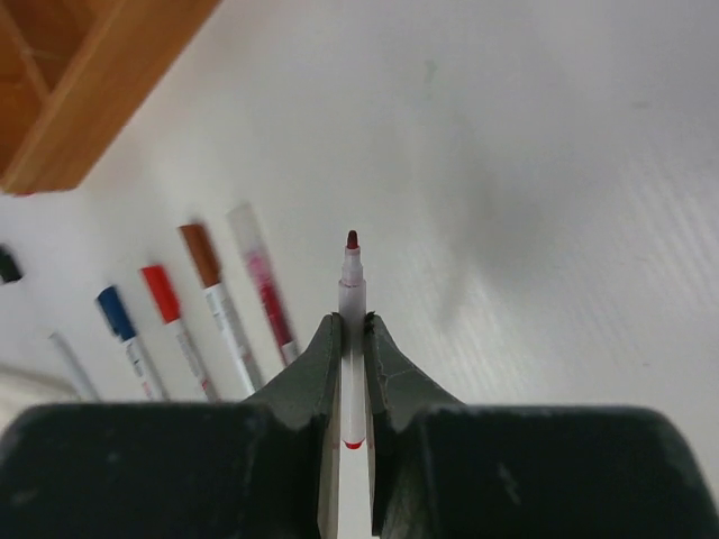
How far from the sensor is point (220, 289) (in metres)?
0.271

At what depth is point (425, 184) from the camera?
0.676 ft

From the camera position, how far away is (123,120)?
27.9 cm

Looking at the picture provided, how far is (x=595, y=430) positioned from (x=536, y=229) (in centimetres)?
16.8

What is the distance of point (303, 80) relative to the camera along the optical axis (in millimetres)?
222

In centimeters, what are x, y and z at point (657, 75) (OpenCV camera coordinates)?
(10.9, -7.2, 15.9)

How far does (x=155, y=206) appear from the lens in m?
0.288

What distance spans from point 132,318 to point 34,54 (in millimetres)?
176

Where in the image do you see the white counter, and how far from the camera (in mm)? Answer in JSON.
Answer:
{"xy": [539, 225], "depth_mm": 187}

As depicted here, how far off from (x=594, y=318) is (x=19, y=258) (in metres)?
0.438

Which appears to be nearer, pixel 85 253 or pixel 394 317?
pixel 394 317

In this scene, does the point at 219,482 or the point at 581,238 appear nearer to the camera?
the point at 219,482

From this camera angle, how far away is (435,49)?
0.192m

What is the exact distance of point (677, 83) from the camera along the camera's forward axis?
15.7cm

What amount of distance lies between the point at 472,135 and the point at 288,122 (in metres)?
0.098

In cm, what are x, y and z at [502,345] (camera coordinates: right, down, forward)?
(6.7, 3.5, 20.5)

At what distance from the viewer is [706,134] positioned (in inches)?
6.15

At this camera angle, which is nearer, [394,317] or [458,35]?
[458,35]
